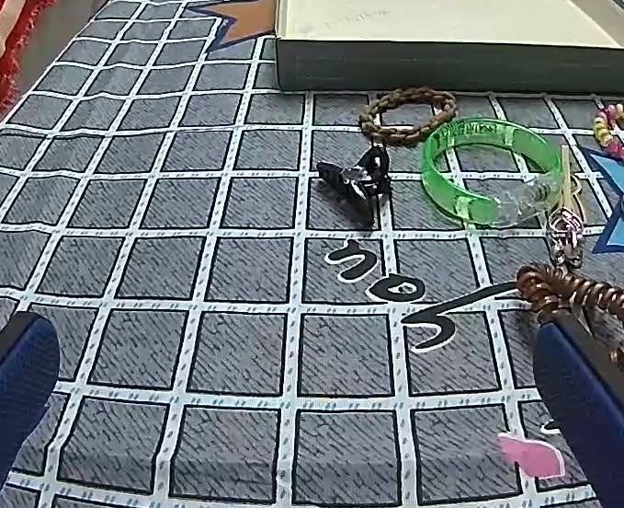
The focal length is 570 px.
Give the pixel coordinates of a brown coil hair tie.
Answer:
[579,299]

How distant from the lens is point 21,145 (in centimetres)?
30.6

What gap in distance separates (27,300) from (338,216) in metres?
0.148

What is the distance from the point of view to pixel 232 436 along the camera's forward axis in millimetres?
186

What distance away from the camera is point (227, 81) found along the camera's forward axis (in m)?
0.359

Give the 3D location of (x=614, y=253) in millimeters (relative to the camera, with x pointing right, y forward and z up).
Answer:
(144, 244, -5)

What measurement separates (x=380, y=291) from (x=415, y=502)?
92 mm

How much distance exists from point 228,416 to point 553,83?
29.6 cm

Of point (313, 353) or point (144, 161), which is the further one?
point (144, 161)

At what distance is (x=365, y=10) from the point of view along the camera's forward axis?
0.437m

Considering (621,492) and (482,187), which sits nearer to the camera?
(621,492)

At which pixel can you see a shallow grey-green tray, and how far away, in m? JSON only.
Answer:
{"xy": [471, 68], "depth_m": 0.336}

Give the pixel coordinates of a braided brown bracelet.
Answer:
(407,114)

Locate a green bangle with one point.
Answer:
(485, 169)

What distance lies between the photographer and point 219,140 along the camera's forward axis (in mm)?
310

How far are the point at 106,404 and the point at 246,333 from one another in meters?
0.061

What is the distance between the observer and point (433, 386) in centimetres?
20.0

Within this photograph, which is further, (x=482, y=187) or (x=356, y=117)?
(x=356, y=117)

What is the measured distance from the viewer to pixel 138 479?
173mm

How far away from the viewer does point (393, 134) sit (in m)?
0.305

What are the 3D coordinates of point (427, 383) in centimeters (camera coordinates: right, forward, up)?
(4.2, 20.1, -4.8)
